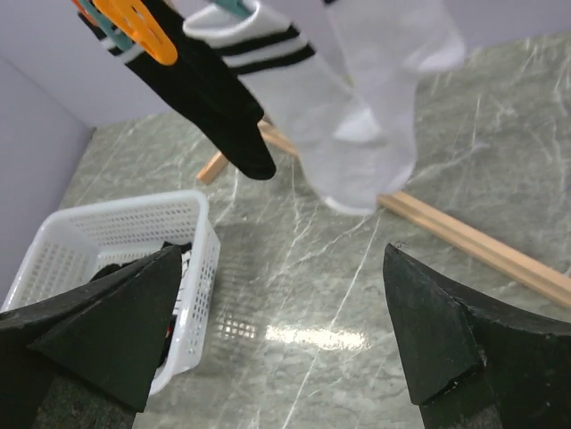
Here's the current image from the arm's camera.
estimated 3D distance, the spot at pixel x=453, y=211 to the spot at pixel x=16, y=74 (cm):
94.5
the spot at pixel x=390, y=166 camera depth (cm):
32.7
farther from lens, the spot at pixel x=496, y=331 or the spot at pixel x=453, y=211:
spot at pixel x=453, y=211
the spot at pixel x=211, y=159 to the spot at pixel x=390, y=166 straight line (cm):
42.9
farther object (the spot at pixel x=94, y=108 | the spot at pixel x=211, y=159):
spot at pixel x=94, y=108
